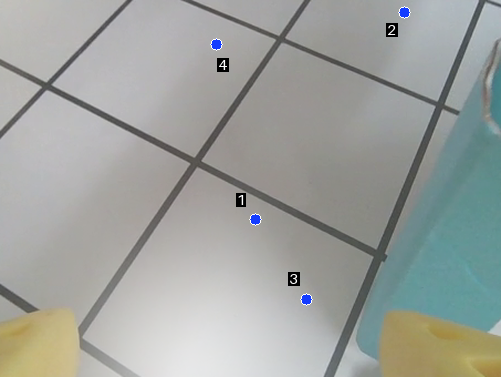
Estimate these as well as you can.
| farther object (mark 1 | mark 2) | Mark 2 |
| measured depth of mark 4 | 0.261 m |
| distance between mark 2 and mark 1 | 0.175 m |
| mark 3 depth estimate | 0.199 m |
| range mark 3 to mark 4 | 0.156 m |
